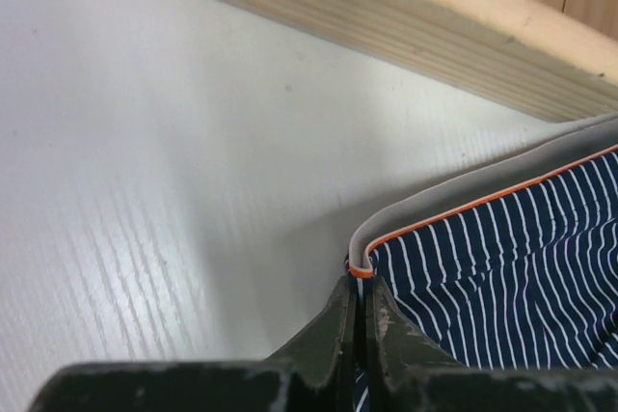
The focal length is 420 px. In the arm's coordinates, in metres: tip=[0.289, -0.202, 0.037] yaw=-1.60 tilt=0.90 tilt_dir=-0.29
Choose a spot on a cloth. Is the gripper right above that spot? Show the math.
Cloth: at (570, 251)
Going straight down, the gripper lands at: (342, 275)
Error right in the picture ≈ 0.117 m
Error up in the picture ≈ 0.007 m
Picture right, in the arm's axes = (cos(yaw), sin(yaw)) = (cos(-1.60), sin(-1.60)) = (-0.029, -1.000)
Picture up, in the arm's axes = (-sin(yaw), cos(yaw)) = (1.000, -0.029)
Move = error right × picture right + error up × picture up = 0.117 × (-0.029, -1.000) + 0.007 × (1.000, -0.029) = (0.004, -0.117) m
Target = tip + move = (0.289, -0.202) + (0.004, -0.117) = (0.293, -0.319) m
Distance to move = √(0.004² + (-0.117)²) = 0.117 m
Lined up (within 0.02 m)? 0.117 ≥ 0.02, so no
